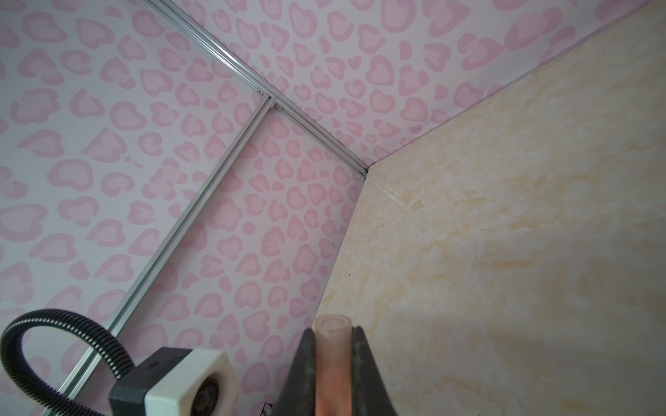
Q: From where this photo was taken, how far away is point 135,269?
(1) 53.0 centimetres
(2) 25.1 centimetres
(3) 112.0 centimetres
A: 1
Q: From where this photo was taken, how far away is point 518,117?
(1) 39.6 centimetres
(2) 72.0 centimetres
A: 1
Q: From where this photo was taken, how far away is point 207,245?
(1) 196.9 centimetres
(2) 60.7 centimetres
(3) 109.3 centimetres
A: 2
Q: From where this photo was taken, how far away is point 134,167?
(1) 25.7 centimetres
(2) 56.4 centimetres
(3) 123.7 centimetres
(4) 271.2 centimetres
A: 2
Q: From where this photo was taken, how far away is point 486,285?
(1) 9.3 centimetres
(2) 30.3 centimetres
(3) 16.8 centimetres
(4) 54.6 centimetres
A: 2
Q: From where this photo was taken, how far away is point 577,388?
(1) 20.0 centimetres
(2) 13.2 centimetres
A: 1
